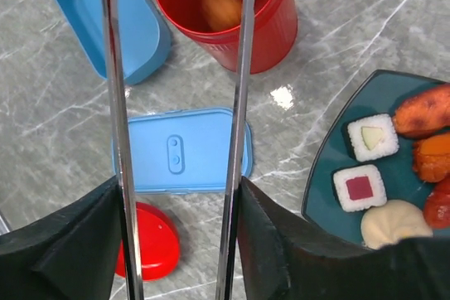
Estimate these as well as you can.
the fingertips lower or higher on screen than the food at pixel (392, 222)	higher
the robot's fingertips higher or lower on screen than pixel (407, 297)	higher
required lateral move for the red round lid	left
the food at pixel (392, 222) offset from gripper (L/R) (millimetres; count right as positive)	190
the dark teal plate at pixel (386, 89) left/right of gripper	right
